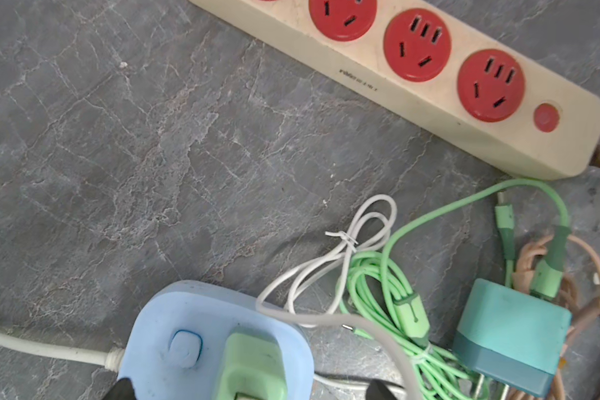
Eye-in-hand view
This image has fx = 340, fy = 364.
**Which direction, right or left, should a viewer glance to move from the beige power strip located at (387, 43) over to the green adapter located at (251, 380) in this picture? Format: JSON**
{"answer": "left"}

**Suppose someone pokes the teal adapter located at (512, 333) so it slides left in the picture; does it go away from the centre or toward the centre of the frame? Format: JSON**
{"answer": "toward the centre"}

**If a pointer landed on the beige power strip located at (387, 43) when it was meant for the green adapter located at (251, 380), which direction would correct it, left or right? Format: JSON**
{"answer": "left"}

**Gripper's trailing side when heading for the teal adapter located at (512, 333), camera view: left or right? Format: JSON**
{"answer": "left"}

